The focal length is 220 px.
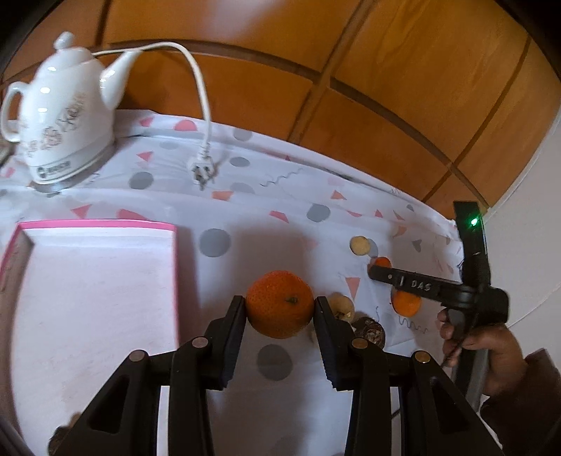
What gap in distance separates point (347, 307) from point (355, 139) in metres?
0.30

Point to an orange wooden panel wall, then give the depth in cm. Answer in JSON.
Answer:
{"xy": [316, 70], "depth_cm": 24.3}

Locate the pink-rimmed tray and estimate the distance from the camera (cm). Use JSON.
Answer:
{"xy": [98, 225], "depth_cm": 13.4}

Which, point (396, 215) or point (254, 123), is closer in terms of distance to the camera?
point (254, 123)

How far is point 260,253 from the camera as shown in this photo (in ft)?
0.69

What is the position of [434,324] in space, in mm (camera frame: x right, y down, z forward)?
(248, 127, 260)

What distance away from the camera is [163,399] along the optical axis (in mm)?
102

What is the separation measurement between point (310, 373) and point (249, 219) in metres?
0.16

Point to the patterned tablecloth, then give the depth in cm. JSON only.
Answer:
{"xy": [245, 196], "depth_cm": 24.1}

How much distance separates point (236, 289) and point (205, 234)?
0.06 metres

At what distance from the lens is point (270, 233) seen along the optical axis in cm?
22.9

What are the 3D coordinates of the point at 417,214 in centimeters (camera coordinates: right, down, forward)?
(33.9, -7.3, 44.6)

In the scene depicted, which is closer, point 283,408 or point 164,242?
point 283,408

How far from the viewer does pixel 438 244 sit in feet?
1.25

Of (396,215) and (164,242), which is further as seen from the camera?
(396,215)

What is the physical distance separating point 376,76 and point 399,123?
0.355ft

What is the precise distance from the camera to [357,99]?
0.28 meters

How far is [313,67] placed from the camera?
237 mm

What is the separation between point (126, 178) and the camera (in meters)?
0.20

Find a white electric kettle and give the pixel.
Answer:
(58, 119)

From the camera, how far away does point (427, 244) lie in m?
0.37
